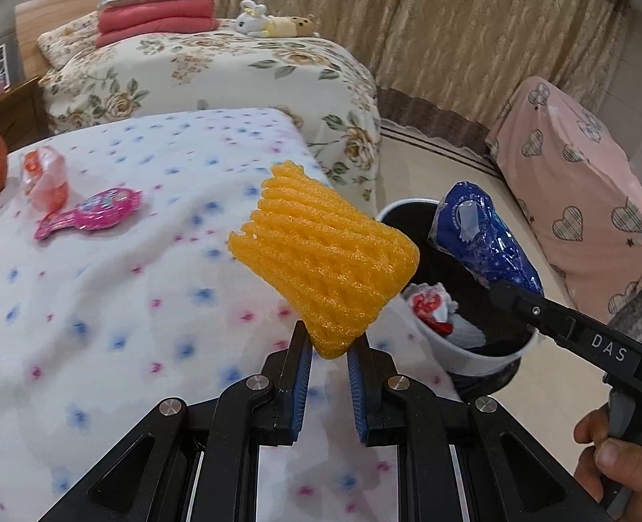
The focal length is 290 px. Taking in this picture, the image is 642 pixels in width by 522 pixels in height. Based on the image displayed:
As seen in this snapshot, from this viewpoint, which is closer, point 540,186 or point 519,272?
point 519,272

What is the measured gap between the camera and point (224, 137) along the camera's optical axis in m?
0.280

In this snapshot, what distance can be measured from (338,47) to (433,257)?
1.095m

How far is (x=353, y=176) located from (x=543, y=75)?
6.164ft

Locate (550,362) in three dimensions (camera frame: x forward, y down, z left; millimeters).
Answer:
(776, 385, -858)

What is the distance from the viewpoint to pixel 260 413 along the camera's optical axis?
0.068 metres

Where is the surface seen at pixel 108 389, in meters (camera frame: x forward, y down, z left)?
(0.106, 0.066, 0.108)

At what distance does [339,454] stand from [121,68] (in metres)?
1.180

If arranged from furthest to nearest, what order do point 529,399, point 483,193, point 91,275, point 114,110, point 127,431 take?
point 114,110 → point 529,399 → point 483,193 → point 91,275 → point 127,431

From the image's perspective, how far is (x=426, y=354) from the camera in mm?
163

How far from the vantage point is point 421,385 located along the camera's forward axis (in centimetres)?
7.3

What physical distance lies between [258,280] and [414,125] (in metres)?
2.015

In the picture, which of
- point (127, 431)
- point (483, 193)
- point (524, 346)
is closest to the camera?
point (127, 431)

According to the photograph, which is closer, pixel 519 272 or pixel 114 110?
pixel 519 272

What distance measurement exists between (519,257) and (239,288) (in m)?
0.182

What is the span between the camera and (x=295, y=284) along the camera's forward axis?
0.094 m

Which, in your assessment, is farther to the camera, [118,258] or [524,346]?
[524,346]

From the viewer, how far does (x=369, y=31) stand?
137.6cm

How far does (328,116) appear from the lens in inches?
29.49

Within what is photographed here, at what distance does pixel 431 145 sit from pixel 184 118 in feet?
5.877

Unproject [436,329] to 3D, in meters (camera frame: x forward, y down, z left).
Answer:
(0.254, 0.065, -0.110)

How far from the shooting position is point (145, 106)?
73.6 centimetres

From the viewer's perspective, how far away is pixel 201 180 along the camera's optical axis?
0.224 m
